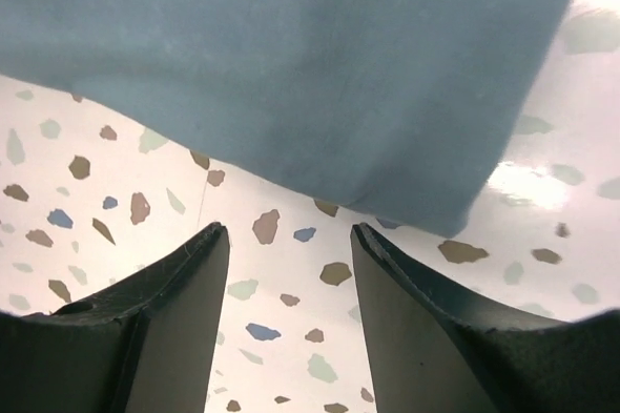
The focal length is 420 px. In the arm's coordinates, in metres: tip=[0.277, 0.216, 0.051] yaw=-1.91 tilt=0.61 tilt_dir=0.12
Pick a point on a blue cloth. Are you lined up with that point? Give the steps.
Blue cloth: at (354, 64)
Going straight down, the gripper lands at: (312, 198)
Offset right in the picture ≈ 0.016 m
Offset up in the picture ≈ 0.057 m
Picture right, in the arm's axes = (cos(yaw), sin(yaw)) = (cos(-1.91), sin(-1.91)) = (-0.333, -0.943)
Picture up, in the arm's axes = (-sin(yaw), cos(yaw)) = (0.943, -0.333)
Move = offset right × picture right + offset up × picture up = 0.016 × (-0.333, -0.943) + 0.057 × (0.943, -0.333) = (0.048, -0.034) m
Target = tip + move = (0.277, 0.216) + (0.048, -0.034) = (0.325, 0.182) m
Distance to move = √(0.048² + (-0.034)²) = 0.059 m
Lined up (within 0.02 m)? 0.059 ≥ 0.02, so no
